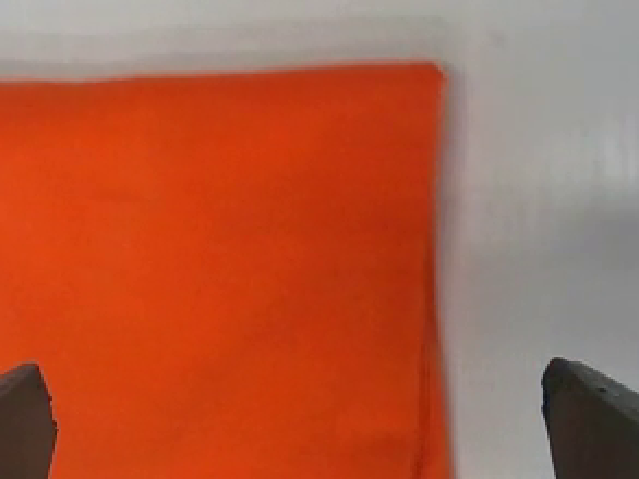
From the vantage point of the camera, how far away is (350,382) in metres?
0.275

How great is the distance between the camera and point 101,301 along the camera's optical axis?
315 millimetres

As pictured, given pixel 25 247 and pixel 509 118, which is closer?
pixel 509 118

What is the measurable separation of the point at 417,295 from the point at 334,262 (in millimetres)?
30

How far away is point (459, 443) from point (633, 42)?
0.134 metres

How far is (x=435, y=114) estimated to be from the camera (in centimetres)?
25.7

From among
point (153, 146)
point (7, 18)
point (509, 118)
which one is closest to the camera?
point (509, 118)

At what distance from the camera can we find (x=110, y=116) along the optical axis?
0.311 metres

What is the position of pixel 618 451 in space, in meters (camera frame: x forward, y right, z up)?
(0.114, 0.041, -0.029)

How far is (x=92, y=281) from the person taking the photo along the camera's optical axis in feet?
1.038

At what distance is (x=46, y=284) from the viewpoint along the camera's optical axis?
12.82 inches

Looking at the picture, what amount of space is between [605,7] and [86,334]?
21.2 cm

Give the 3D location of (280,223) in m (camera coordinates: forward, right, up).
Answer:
(0.283, -0.013, 0.005)

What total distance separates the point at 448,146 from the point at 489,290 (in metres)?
0.047

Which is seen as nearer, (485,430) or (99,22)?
(485,430)

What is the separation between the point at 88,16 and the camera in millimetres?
339

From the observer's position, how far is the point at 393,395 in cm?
27.1

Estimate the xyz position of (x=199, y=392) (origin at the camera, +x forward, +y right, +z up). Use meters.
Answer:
(0.296, -0.043, -0.055)

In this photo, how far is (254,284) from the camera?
288mm

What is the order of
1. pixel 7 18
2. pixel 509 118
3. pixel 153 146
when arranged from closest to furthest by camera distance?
pixel 509 118
pixel 153 146
pixel 7 18

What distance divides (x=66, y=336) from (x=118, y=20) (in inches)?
4.92

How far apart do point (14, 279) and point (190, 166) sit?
0.310 feet

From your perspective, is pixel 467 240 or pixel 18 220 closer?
pixel 467 240
